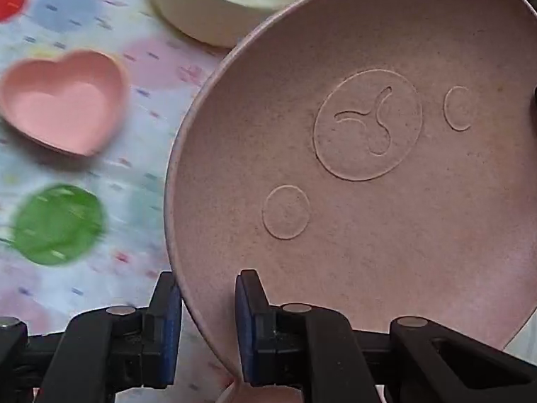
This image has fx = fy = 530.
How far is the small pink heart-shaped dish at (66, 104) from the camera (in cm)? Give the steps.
Physical span ≈ 7.5 cm
Edge pixels: (2, 75), (124, 118)
Span in the image = √((124 − 2)² + (118 − 75)²) = 129 px
Depth = focal length × physical span ÷ span in the image = 530 × 7.5 ÷ 129 = 30.8 cm
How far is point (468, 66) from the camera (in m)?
0.18
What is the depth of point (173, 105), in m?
0.33
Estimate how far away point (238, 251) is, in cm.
16.7
